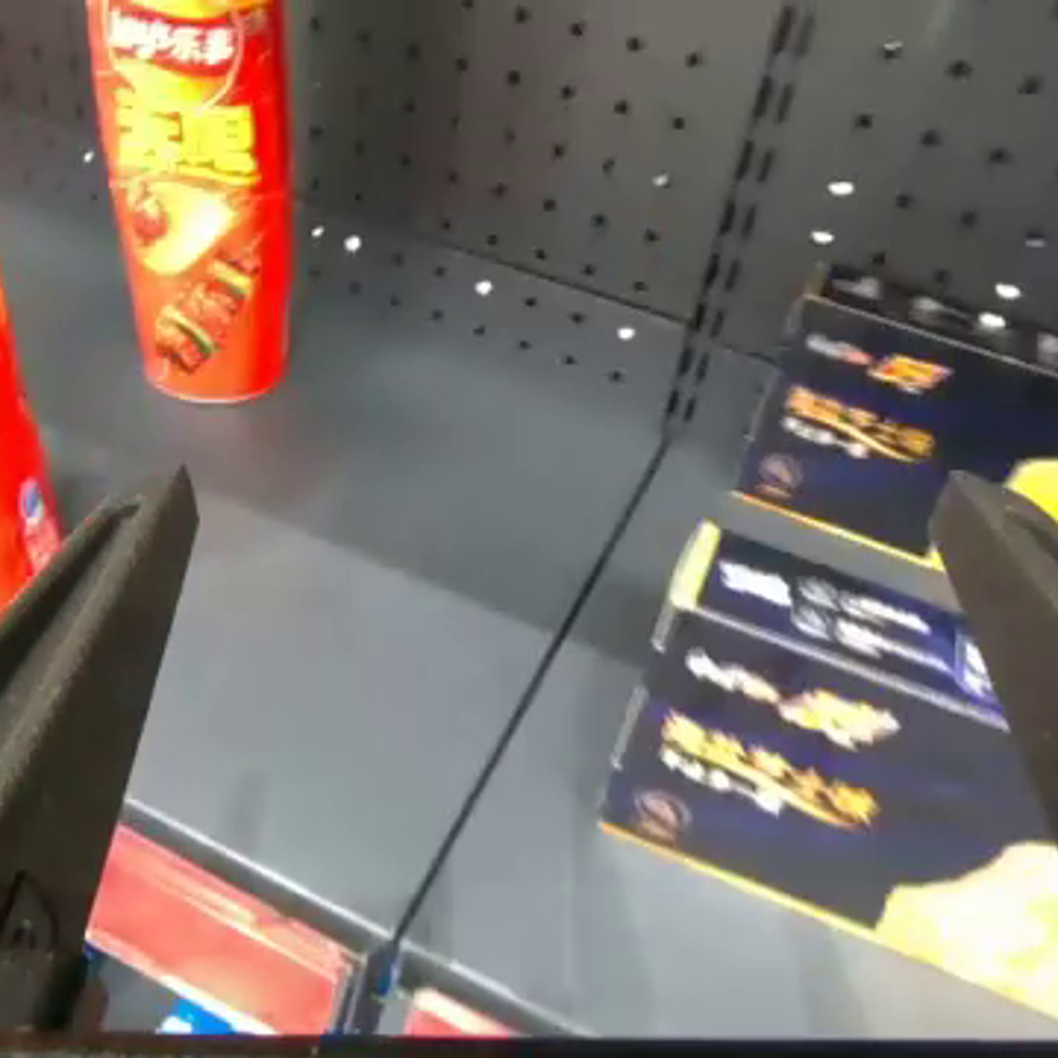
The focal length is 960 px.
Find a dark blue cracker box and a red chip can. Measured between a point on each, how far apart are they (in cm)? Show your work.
Dark blue cracker box: at (924, 392), depth ≈ 39.3 cm
Red chip can: at (186, 54), depth ≈ 34.4 cm
Gap across the image ≈ 31.0 cm
Depth gap = 39.3 - 34.4 = 4.9 cm
Total distance = √(gap across the image² + depth gap²) = √(31.0² + 4.9²) = 31.4 cm
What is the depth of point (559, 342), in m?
0.479
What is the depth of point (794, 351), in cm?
40.2
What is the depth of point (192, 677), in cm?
33.8
